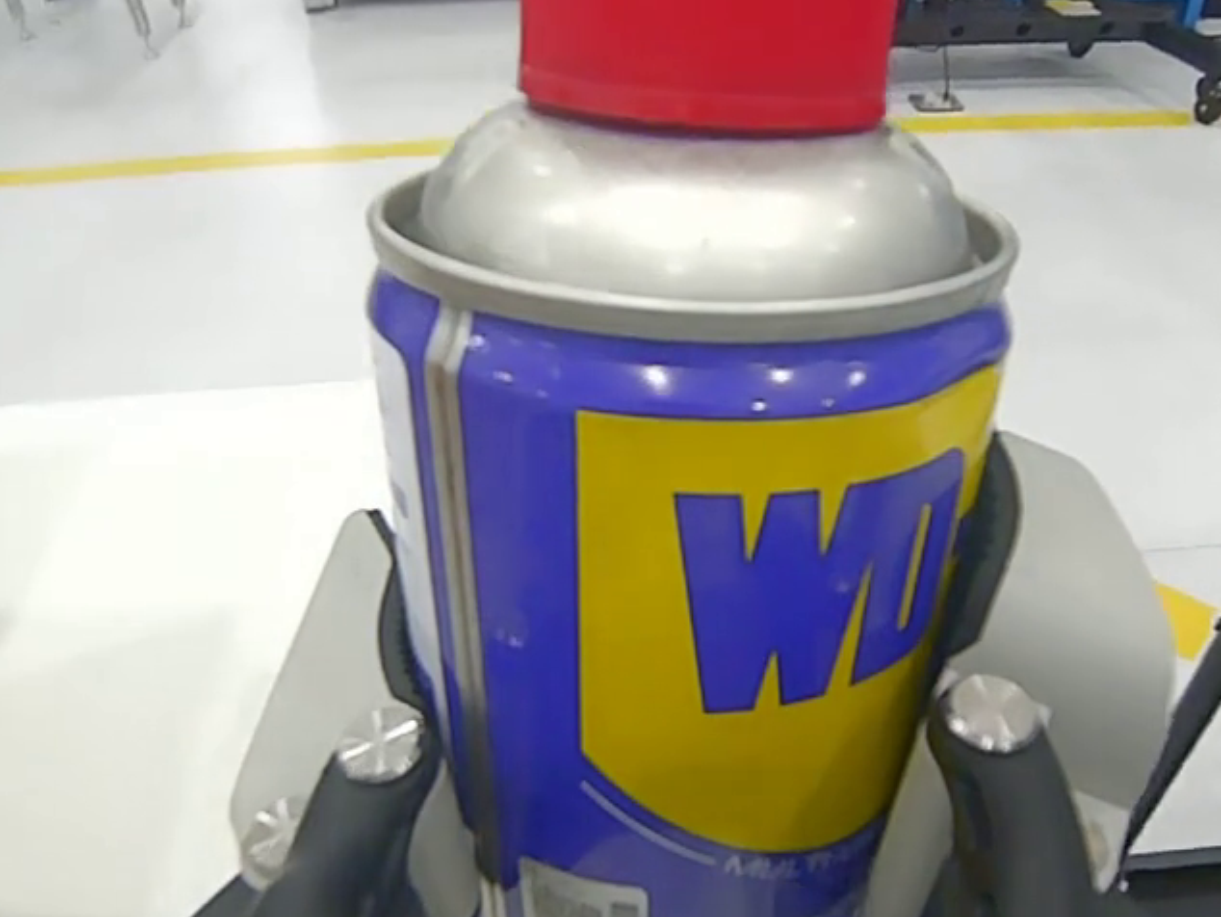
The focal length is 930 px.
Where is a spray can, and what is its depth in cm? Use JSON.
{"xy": [694, 326], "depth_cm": 6.9}
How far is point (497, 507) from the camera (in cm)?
7.7
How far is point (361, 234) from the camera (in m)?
1.954
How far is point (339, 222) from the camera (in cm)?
199.8
